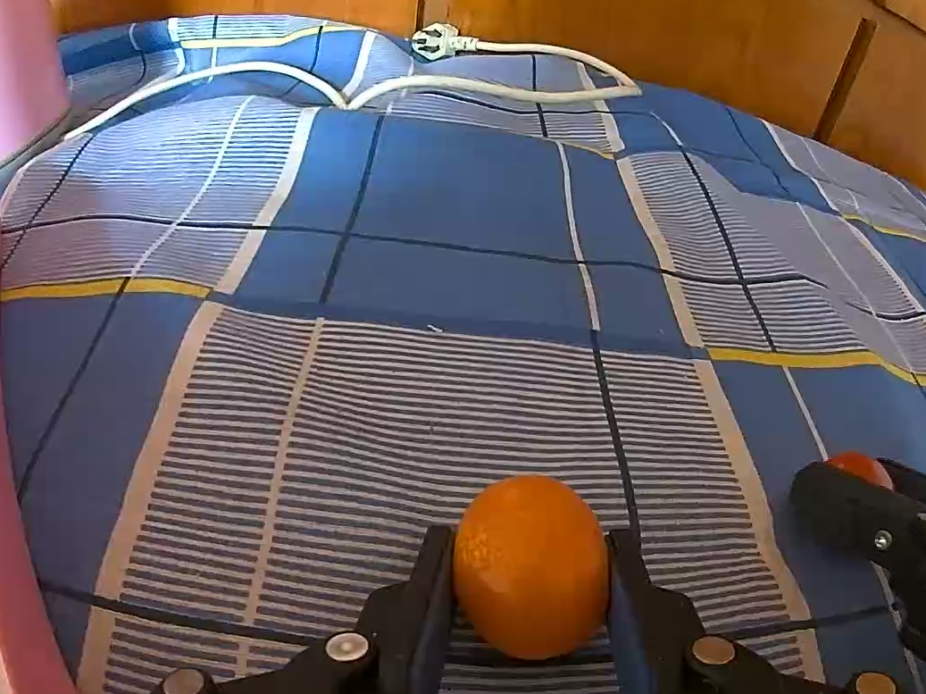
In reality, the orange near column 532, row 564 is 3 cm wide.
Between the blue checked cloth near column 461, row 279 and the plug near column 496, row 87, the one closer to the camera is the blue checked cloth.
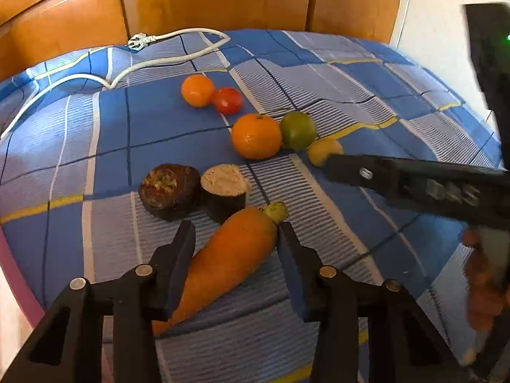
In reality, the red tomato near column 227, row 100 is 3 cm wide.
Between the blue checked bedspread near column 367, row 86 and the dark round fruit near column 168, row 190, the one closer to the camera is the dark round fruit.
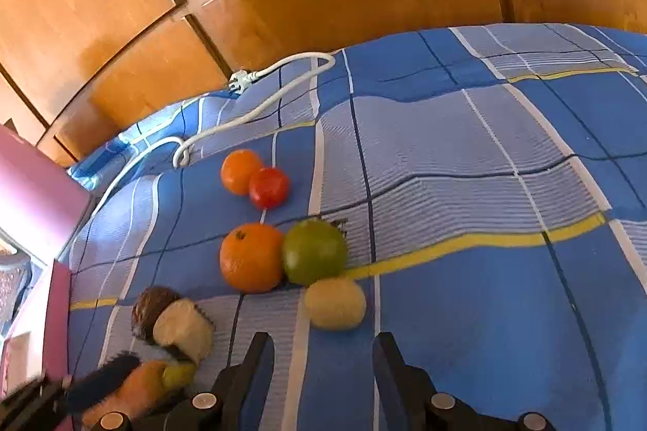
In reality, the lemon near column 335, row 303 is 3 cm wide.
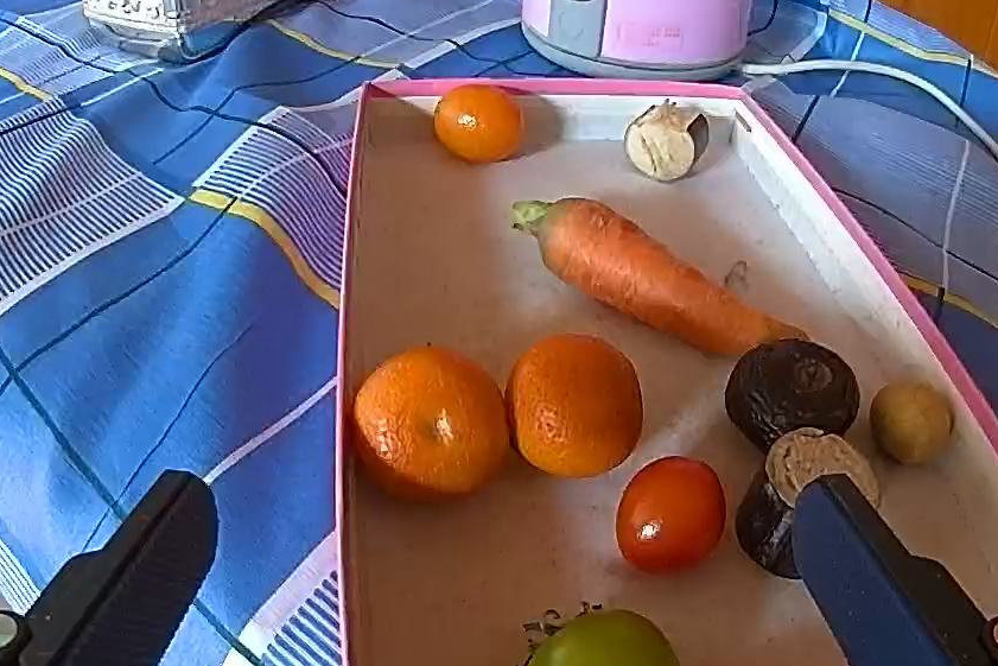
In reality, the small tangerine near column 476, row 122 is 4 cm wide.
